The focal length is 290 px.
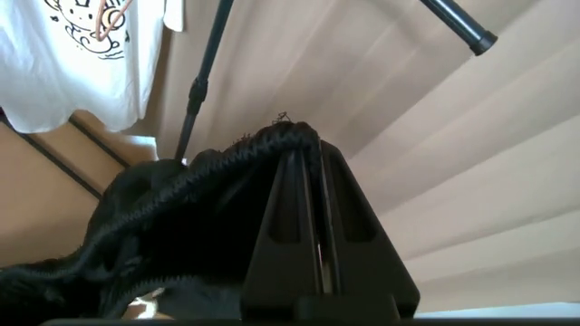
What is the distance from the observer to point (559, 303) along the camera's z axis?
2.562 feet

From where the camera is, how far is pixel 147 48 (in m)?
0.815

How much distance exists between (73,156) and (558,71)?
154.2cm

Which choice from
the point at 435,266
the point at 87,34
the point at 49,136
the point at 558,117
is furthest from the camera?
the point at 49,136

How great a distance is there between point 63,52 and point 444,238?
1169 mm

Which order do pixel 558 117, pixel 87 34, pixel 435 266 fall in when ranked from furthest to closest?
1. pixel 435 266
2. pixel 87 34
3. pixel 558 117

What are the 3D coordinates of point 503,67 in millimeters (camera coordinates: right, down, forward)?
(387, -171, 522)

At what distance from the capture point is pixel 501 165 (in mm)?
644

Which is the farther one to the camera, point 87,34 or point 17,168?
point 17,168

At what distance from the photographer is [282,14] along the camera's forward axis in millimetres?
650

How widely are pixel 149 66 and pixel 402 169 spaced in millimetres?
787

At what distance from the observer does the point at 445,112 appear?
0.629m

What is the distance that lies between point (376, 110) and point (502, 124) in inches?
10.08

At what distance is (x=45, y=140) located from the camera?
47.11 inches

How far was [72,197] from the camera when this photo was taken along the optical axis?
44.89 inches

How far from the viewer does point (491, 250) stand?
2.654 feet

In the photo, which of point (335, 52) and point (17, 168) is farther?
point (17, 168)

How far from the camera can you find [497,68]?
0.527 meters

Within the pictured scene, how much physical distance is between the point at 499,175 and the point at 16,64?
3.685 feet

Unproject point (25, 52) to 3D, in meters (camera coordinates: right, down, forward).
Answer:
(-0.599, -0.253, 0.669)

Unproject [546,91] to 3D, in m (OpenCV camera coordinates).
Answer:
(0.463, -0.127, 0.520)

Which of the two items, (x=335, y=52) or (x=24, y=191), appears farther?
(x=24, y=191)

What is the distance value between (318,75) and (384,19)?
20.7 cm
